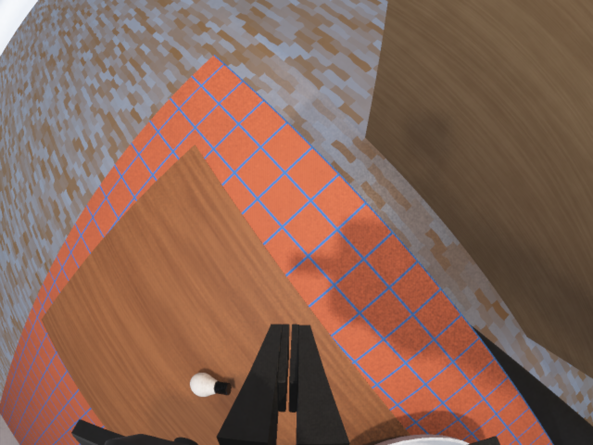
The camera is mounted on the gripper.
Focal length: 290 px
Measure how far pixel x=308, y=206 and the bulb seen at x=208, y=386 are from each other. Roughly is fine.
Around 17 cm.

What's the range from the camera to pixel x=554, y=21? Roughly is fine.
Looks like 16 cm.

What's the extra depth of pixel x=68, y=398 beyond the bulb seen at x=208, y=386? Roughly is fine.
Just about 6 cm.

Estimate depth: pixel x=350, y=165. Roughly is fine.
Roughly 114 cm from the viewpoint.

Report the depth value at pixel x=413, y=267. Roughly is fine.
Looks like 21 cm.

Is pixel x=388, y=258 less than 32 cm out from the lens? (yes/no)
Yes

How far back from the lens is pixel x=123, y=49? Roughly is fine.
Roughly 138 cm from the viewpoint.

depth from camera for pixel x=308, y=206
Roughly is fine.
Approximately 22 cm.

